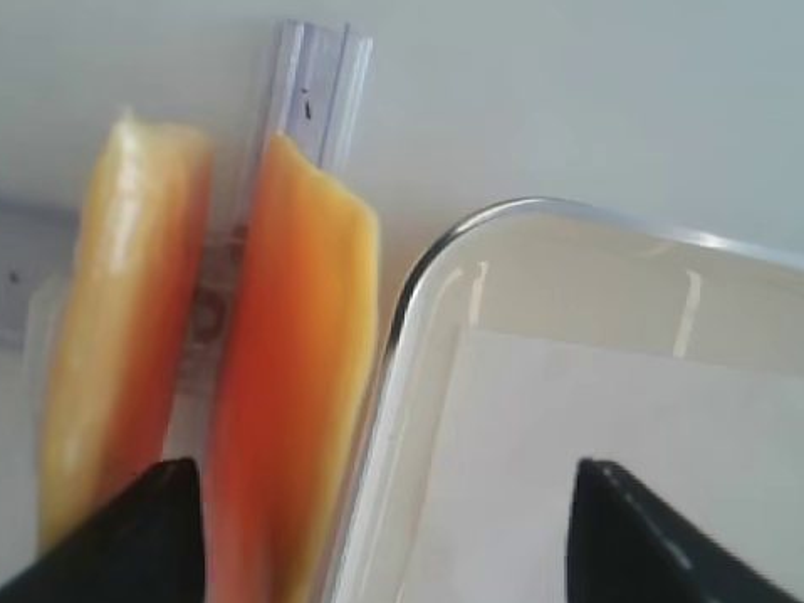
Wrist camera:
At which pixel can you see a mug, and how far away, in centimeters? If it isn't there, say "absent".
absent
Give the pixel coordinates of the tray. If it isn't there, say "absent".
(420, 308)
